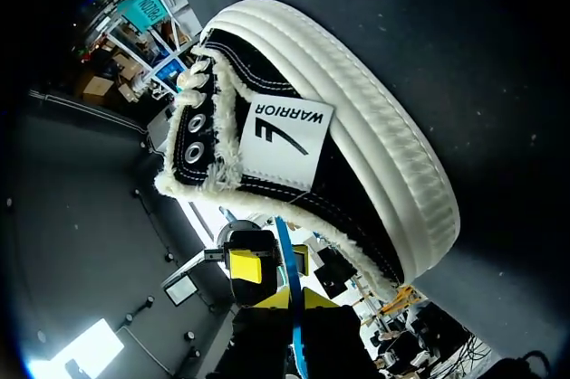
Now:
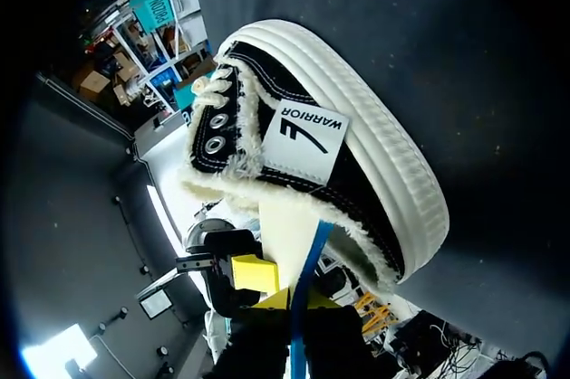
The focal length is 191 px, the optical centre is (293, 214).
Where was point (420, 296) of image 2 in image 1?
[432, 293]
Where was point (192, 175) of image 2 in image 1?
[176, 188]
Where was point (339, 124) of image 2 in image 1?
[320, 116]
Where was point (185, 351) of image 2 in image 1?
[211, 334]
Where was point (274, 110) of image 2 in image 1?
[248, 107]
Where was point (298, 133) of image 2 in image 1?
[274, 134]
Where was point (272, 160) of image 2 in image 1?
[250, 167]
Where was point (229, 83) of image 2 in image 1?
[207, 77]
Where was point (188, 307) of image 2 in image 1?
[214, 290]
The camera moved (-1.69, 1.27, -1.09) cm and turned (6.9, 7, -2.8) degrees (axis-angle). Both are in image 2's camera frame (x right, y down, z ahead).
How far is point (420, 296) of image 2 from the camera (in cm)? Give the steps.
Match in image 1: (432, 293)
Lens distortion: too large to triangulate
Depth ≈ 13.9 cm
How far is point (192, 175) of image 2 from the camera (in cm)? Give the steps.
Match in image 1: (176, 188)
Lens distortion: too large to triangulate
Depth ≈ 8.3 cm
